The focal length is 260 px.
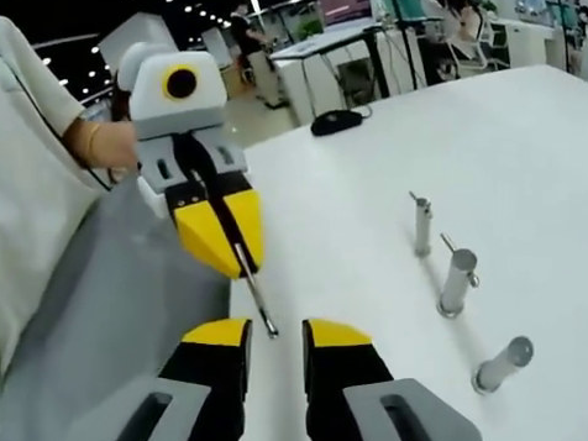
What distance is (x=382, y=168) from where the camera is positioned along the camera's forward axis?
363mm

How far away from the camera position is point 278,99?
3.503m

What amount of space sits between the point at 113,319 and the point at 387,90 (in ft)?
3.231

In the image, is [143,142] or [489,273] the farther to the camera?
[489,273]

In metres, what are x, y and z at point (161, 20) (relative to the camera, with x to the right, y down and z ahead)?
(-2.337, -3.651, 3.276)

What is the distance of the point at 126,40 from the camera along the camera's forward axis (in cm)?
289.0

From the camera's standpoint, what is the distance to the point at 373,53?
2.396 feet

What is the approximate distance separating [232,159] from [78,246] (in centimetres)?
18.9

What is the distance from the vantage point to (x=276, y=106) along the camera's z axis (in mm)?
3570

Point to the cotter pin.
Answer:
(256, 293)

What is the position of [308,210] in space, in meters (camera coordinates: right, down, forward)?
(0.019, -0.013, 0.348)

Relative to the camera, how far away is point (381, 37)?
5.084ft

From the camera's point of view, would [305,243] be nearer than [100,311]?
No

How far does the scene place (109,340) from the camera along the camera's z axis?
0.180 metres

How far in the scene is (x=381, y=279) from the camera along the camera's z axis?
235 millimetres

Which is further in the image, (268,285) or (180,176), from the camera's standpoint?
(268,285)

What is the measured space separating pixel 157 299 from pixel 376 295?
0.224 m

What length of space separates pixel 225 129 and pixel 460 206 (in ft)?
0.860
